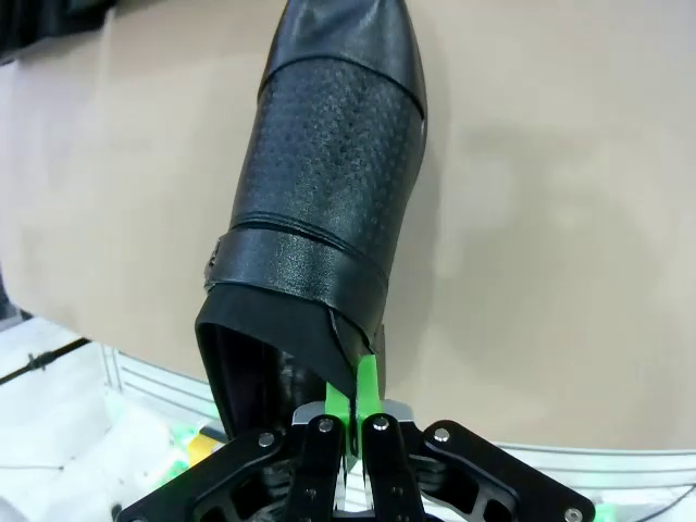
Query: How far into the scene is point 102,204, counting from the camera, in centimetres?
Result: 33.8cm
Query: Where along the depth axis is the shoe located at 326,185, counting from the camera, in centimetres?
Result: 13.0cm
Query: Seen from the camera, which is farther off, point 397,501 or point 690,317?
Result: Point 690,317
Query: How far from the camera would you say point 49,175 is, in centimetres?
Result: 36.1cm
Query: Need depth of point 493,432 from the camera. (Unit: centimetres)
Result: 27.1cm
